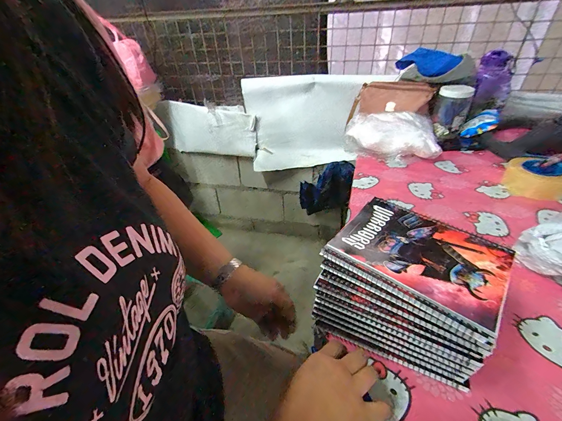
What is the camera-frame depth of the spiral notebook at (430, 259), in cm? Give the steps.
Opposite edges: (327, 243), (500, 314)
Physical span across the line of sight ≈ 25.5 cm
Span in the image = √((500 - 327)² + (314 - 243)²) = 187 px
Focal length ≈ 260 px
Distance = focal length × physical span / span in the image = 260 × 25.5 / 187 = 35.5 cm
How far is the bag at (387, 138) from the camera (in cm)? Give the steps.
Opposite edges: (345, 135), (435, 135)
Physical span across the line of sight ≈ 29.5 cm
Span in the image = 435 - 345 = 90 px
Distance = focal length × physical span / span in the image = 260 × 29.5 / 90 = 85.2 cm
